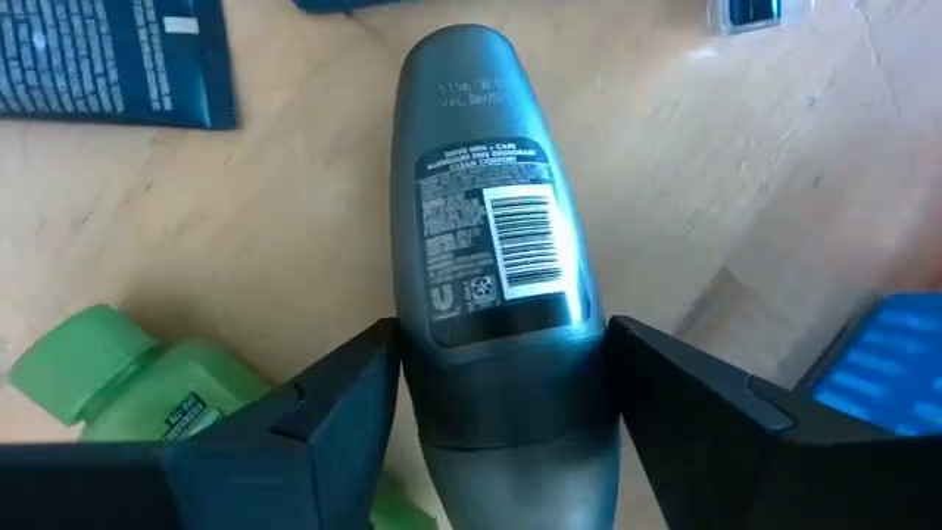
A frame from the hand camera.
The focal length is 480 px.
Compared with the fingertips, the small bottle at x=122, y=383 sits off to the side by 8.3 cm left.
